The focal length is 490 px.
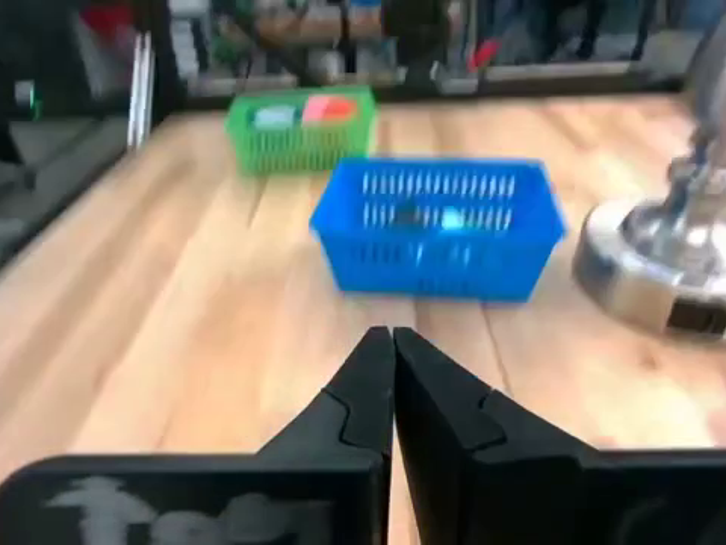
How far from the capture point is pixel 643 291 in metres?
0.286

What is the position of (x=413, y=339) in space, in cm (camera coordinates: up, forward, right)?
(-1.3, 9.9, 1.0)

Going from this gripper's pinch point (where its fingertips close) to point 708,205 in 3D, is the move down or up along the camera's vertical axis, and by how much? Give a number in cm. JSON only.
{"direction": "up", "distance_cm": 5.8}

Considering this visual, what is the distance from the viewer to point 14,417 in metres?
0.270

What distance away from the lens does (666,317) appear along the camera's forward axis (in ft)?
0.931

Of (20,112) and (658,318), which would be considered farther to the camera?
(20,112)

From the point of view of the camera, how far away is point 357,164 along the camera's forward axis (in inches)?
15.24

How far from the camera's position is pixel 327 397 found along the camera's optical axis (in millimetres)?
73

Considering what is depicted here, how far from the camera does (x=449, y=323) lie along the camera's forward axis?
1.019ft

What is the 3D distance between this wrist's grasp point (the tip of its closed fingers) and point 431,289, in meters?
0.221

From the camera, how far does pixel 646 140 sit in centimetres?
55.3

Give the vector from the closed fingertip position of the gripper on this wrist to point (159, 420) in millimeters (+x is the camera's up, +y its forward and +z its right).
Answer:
(-61, 153, -119)

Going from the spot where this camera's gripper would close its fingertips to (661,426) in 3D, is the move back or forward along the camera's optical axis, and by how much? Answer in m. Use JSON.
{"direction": "forward", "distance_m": 0.133}

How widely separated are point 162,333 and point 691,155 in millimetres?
345

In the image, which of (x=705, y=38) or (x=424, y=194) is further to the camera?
(x=424, y=194)

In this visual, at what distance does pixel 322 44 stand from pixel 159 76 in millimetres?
235

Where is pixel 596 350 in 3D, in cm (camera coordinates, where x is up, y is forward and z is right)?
(-4.5, 28.6, 13.6)

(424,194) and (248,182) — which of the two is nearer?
(424,194)

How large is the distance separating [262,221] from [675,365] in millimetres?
323

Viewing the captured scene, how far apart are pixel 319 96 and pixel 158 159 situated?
8.18 inches

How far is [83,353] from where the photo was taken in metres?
0.308

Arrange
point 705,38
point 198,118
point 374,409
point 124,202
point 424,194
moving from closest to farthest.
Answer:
point 374,409
point 705,38
point 424,194
point 124,202
point 198,118

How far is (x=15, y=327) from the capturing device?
33.0 centimetres

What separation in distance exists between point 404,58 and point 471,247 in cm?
48.3

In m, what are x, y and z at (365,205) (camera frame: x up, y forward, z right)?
(0.055, 0.399, 0.002)

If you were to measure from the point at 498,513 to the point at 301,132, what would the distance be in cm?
48.3

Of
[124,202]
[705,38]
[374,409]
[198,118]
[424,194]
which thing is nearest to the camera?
[374,409]
